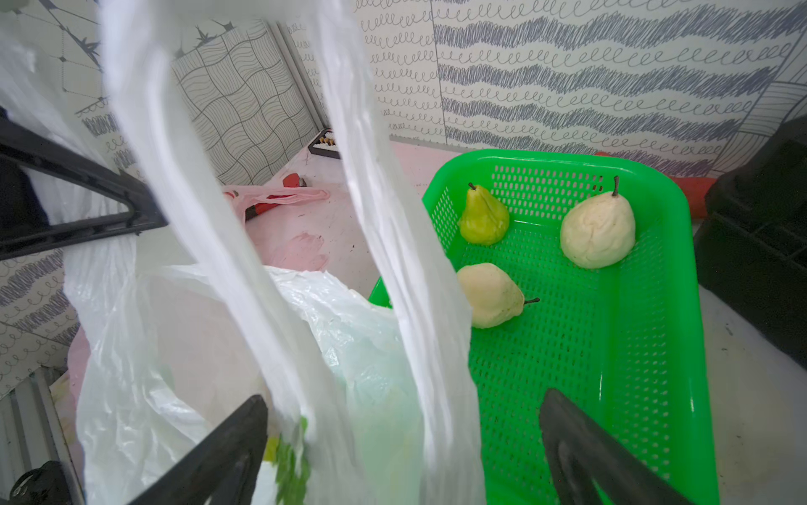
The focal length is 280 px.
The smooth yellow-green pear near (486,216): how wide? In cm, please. The smooth yellow-green pear near (486,216) is approximately 6.7 cm in width.
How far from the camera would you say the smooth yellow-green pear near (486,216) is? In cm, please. The distance between the camera and the smooth yellow-green pear near (486,216) comes out to 37.2 cm.
